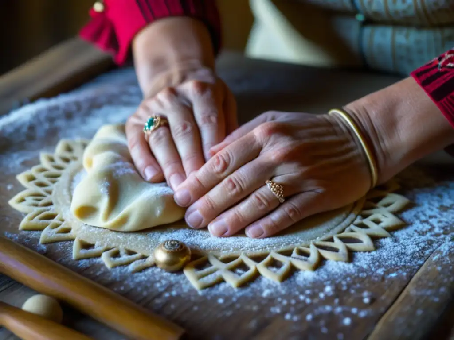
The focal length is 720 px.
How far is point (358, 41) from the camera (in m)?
0.846
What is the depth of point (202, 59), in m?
0.781
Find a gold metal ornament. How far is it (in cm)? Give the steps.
Location: (171, 255)
Edge pixels: (154, 258), (190, 252)
Span in the image = sqrt((190 - 154)^2 + (258 - 252)^2) = 36 px
Physical span: about 2.9 cm
Distance from the camera = focal length * physical span / span in the image = 720 * 2.9 / 36 = 58.0 cm
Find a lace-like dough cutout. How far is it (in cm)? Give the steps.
Location: (210, 257)
Edge pixels: (9, 203), (398, 227)
Span in the image = sqrt((398 - 9)^2 + (227 - 203)^2) = 390 px
Physical span: about 32.8 cm
Distance from the camera = focal length * physical span / span in the image = 720 * 32.8 / 390 = 60.6 cm
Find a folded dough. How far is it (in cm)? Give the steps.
Location: (119, 188)
Edge pixels: (85, 149), (152, 226)
Span in the image = sqrt((152 - 85)^2 + (226 - 149)^2) = 102 px
Physical span: about 8.7 cm
Distance from the camera = focal length * physical span / span in the image = 720 * 8.7 / 102 = 61.4 cm
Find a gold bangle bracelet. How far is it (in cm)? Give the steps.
Location: (361, 141)
Edge pixels: (338, 109), (376, 185)
Span in the image = sqrt((376 - 338)^2 + (185 - 109)^2) = 85 px
Physical span: about 7.6 cm
Distance from the camera = focal length * physical span / span in the image = 720 * 7.6 / 85 = 64.4 cm
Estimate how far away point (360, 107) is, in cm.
66.3
